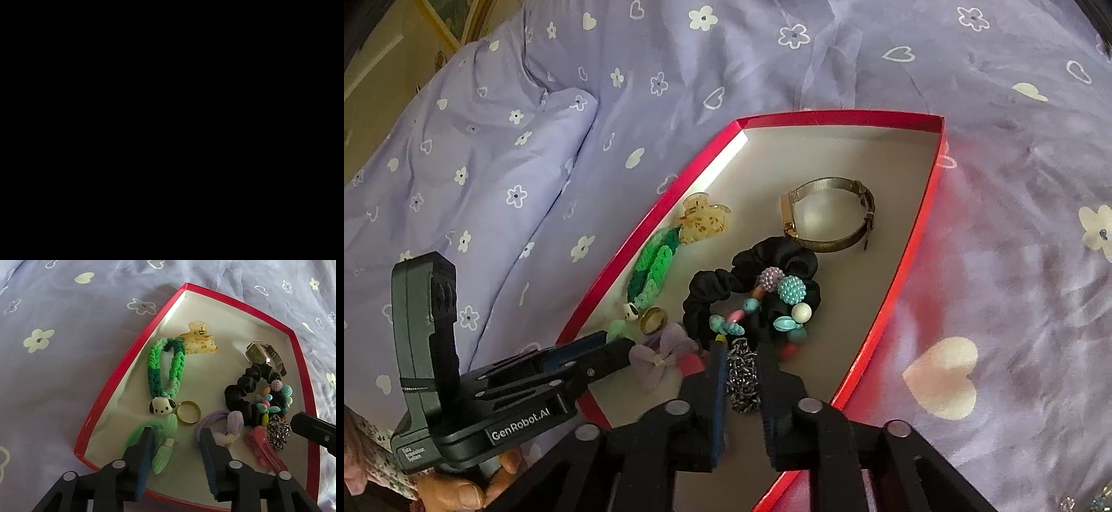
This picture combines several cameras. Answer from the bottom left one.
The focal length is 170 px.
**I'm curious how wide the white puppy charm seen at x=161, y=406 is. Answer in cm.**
1.4 centimeters

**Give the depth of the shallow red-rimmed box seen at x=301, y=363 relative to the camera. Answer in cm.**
20.0 centimeters

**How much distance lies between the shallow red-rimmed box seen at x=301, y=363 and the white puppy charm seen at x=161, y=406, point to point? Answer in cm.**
21.4 centimeters

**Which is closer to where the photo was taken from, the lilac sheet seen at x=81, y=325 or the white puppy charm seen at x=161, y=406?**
the white puppy charm

